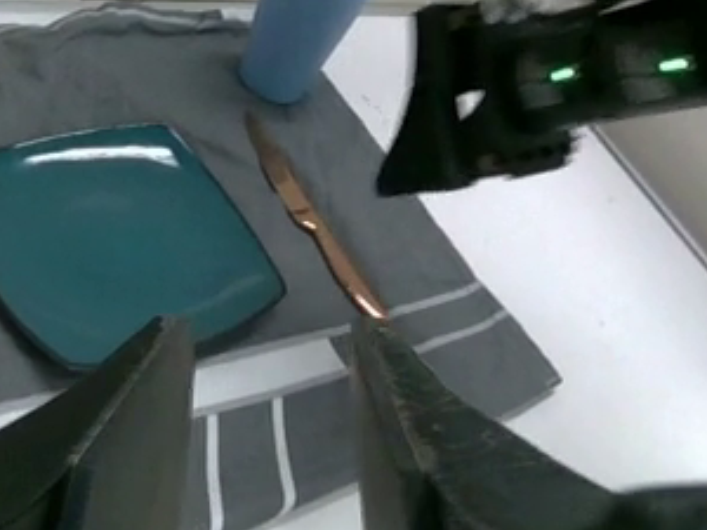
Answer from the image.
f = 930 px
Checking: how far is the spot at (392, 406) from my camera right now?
10.4 centimetres, roughly.

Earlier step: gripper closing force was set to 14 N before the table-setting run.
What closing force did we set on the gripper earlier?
14 N

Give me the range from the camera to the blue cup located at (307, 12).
That's 69.4 centimetres.

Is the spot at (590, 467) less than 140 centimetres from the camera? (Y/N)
Y

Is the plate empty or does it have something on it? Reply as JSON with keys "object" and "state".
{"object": "plate", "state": "empty"}

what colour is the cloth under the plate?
Dark grey with white stripes

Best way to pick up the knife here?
Grip it by the handle, away from the blade.

